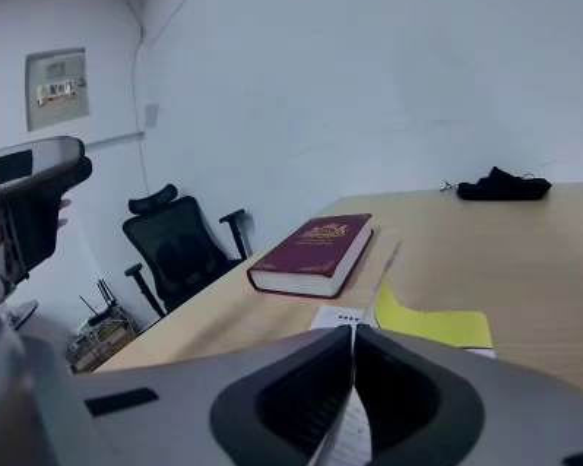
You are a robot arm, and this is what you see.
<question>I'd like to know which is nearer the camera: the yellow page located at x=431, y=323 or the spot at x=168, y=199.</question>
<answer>the yellow page located at x=431, y=323</answer>
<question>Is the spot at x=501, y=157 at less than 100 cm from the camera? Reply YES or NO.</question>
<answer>YES</answer>
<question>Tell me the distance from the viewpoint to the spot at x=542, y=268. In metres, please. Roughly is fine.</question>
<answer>0.17 m</answer>
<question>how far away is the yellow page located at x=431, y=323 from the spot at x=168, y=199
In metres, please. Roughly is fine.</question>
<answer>1.70 m</answer>
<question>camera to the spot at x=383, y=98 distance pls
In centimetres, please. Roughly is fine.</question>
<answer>58 cm</answer>
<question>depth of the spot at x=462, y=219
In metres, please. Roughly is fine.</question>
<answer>0.37 m</answer>
